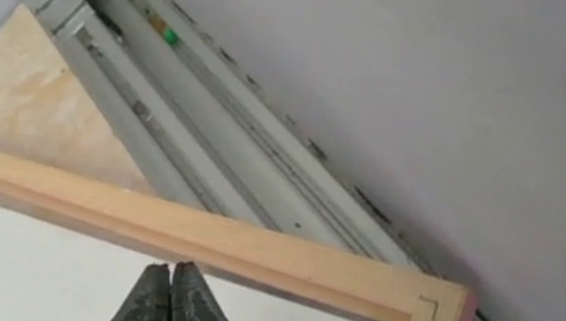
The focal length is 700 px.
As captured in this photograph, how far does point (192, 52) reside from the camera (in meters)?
0.425

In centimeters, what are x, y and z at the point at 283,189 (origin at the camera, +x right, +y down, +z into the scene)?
(-0.1, 1.5, 35.9)

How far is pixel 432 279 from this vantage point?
0.252m

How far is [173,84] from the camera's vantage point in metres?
0.414

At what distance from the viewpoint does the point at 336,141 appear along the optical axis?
31.8 centimetres

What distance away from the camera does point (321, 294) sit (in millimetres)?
276

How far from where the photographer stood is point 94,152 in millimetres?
375

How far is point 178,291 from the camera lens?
124 millimetres

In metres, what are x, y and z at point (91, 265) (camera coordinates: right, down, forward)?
(-0.097, 0.053, 0.342)

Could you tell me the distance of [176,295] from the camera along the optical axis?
0.396 ft

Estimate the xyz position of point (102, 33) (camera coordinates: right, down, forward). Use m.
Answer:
(-0.117, -0.082, 0.439)

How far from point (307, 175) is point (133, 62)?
0.136 m

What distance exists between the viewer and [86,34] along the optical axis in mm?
442
